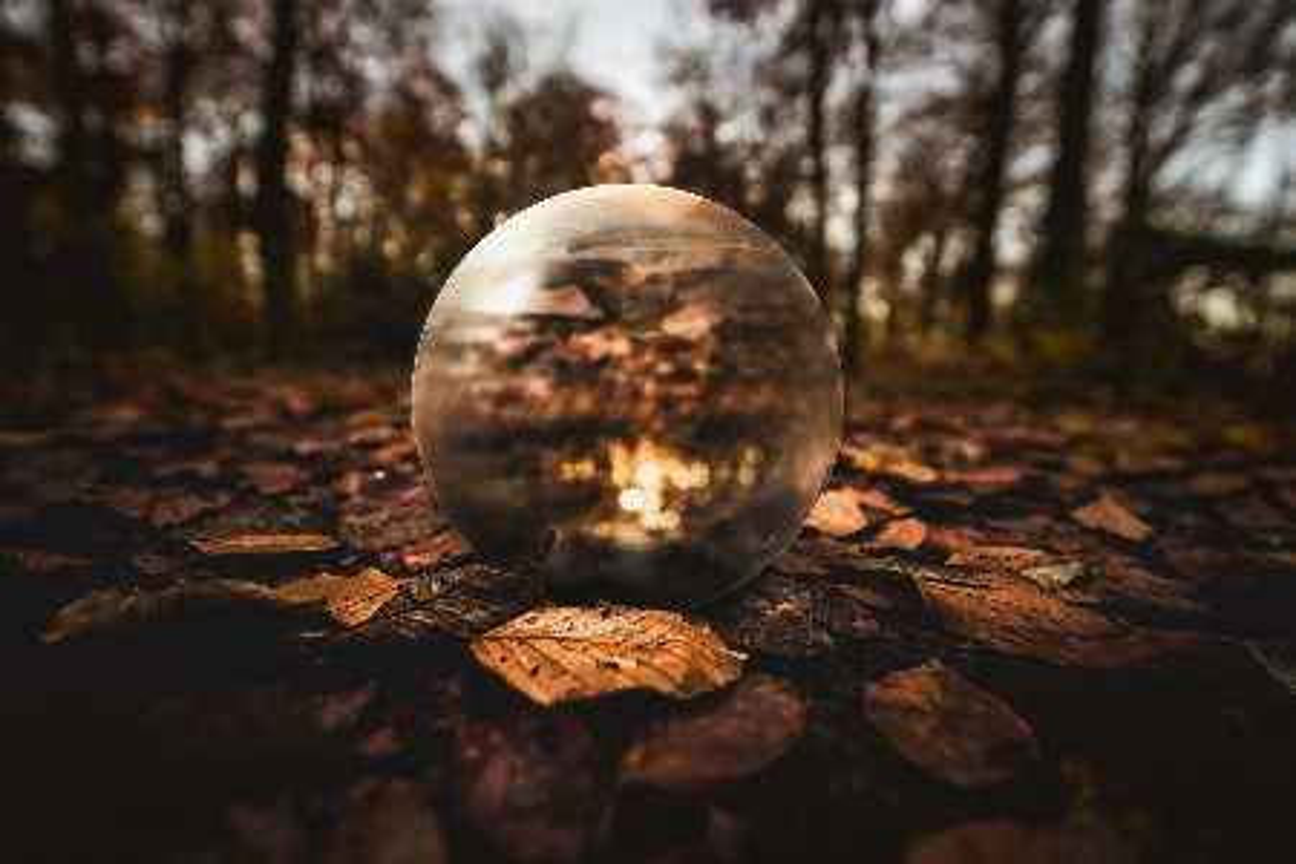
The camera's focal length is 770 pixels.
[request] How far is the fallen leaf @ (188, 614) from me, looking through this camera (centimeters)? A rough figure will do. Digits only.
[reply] 14
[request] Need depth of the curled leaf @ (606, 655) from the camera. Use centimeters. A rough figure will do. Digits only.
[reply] 14
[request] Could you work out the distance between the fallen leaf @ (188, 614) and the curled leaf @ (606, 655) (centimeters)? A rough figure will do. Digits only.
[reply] 8
